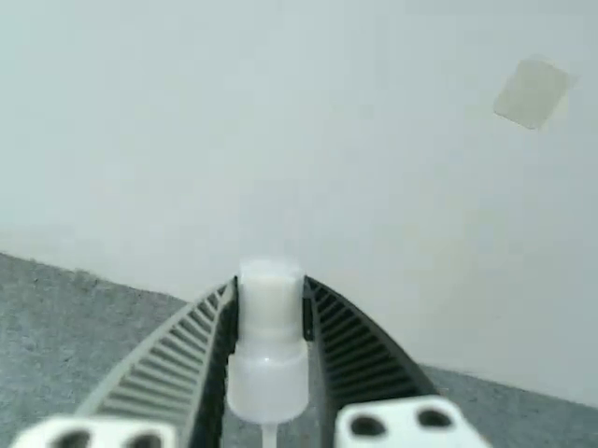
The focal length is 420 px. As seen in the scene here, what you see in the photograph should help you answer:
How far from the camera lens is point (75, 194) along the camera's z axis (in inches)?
22.69

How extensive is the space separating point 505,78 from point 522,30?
4.9cm

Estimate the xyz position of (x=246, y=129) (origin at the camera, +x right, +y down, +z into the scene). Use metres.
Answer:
(-0.063, -0.119, 0.510)

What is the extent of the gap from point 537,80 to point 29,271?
25.71 inches

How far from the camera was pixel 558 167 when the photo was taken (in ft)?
1.60

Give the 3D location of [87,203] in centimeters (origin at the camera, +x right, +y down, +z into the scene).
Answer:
(-28.9, -3.4, 58.1)

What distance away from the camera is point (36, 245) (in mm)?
615

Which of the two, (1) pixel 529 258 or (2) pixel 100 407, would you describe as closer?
(2) pixel 100 407

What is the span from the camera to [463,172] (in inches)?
19.94

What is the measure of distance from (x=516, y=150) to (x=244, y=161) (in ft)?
1.06

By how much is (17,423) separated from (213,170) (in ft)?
1.10

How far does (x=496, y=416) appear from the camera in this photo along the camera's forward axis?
1.858ft

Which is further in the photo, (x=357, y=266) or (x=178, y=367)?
(x=357, y=266)

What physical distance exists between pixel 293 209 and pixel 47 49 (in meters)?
0.35

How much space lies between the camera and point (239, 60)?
1.556 ft

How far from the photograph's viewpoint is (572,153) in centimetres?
47.9

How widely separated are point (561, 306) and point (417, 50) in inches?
15.95

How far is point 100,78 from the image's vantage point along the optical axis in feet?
1.63

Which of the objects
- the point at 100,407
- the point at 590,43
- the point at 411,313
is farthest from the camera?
the point at 411,313

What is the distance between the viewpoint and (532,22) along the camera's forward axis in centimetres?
43.1

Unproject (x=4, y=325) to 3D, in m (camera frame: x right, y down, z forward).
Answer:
(-0.331, 0.111, 0.475)

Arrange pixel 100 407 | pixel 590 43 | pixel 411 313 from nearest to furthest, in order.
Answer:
1. pixel 100 407
2. pixel 590 43
3. pixel 411 313
